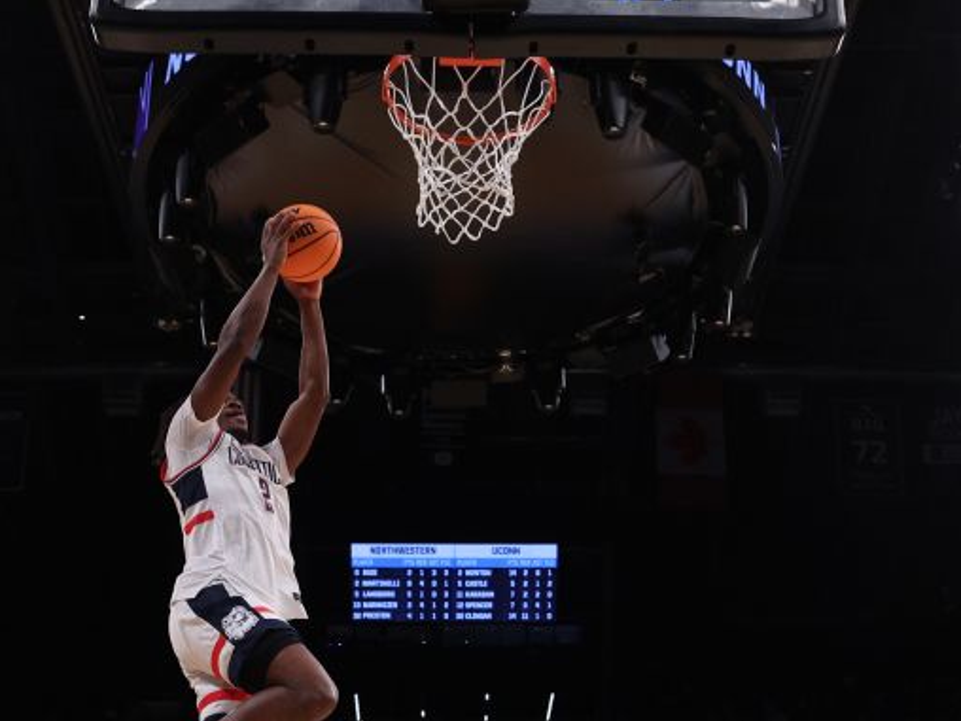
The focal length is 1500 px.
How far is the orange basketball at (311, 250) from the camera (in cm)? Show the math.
Edge pixels: (311, 204), (311, 285)
True span ≈ 29.6 cm
Span in pixels = 285 - 204 = 81 px
Depth = focal length · true span / span in pixels = 1500 · 29.6 / 81 = 548.1 cm
